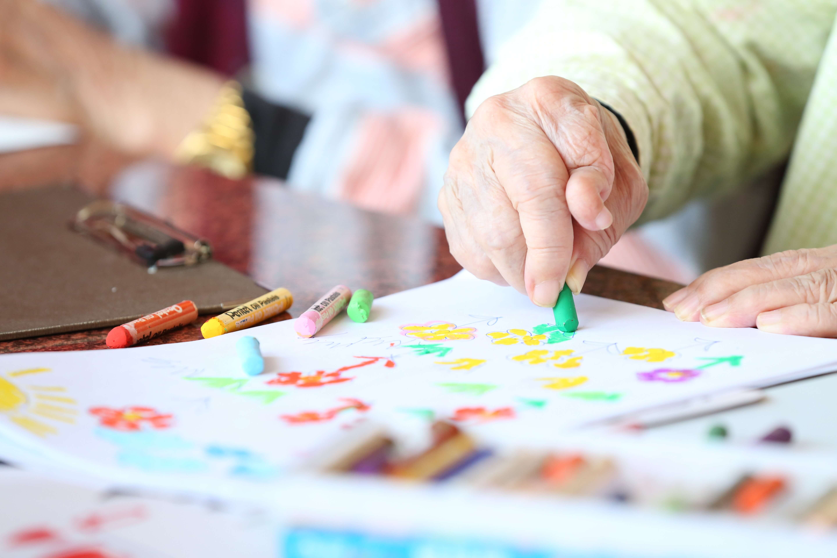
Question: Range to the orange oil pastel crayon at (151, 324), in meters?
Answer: Around 0.58 meters.

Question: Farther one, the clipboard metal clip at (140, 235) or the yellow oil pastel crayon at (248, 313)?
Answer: My answer is the clipboard metal clip.

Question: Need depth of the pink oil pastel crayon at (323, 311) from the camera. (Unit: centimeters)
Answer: Its depth is about 60 centimeters.

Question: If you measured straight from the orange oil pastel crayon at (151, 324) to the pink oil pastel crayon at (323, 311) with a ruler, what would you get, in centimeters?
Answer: Around 9 centimeters, point to point.

